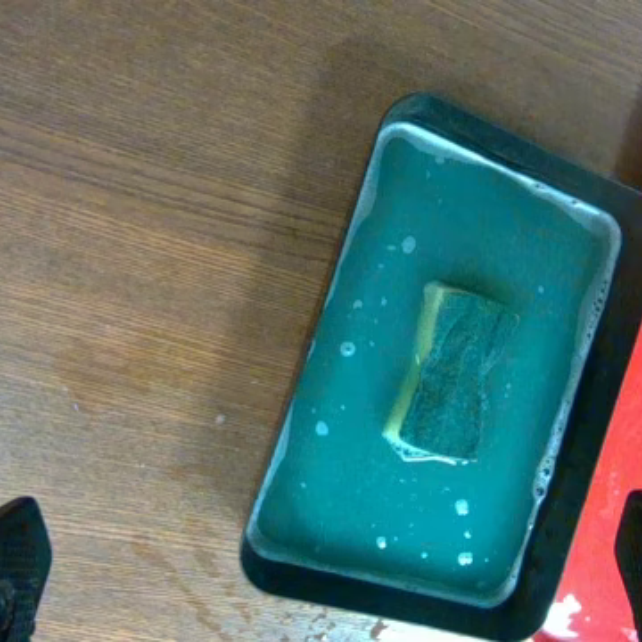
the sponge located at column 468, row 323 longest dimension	0.098 m
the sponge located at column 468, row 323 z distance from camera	0.328 m
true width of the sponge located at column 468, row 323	0.046 m
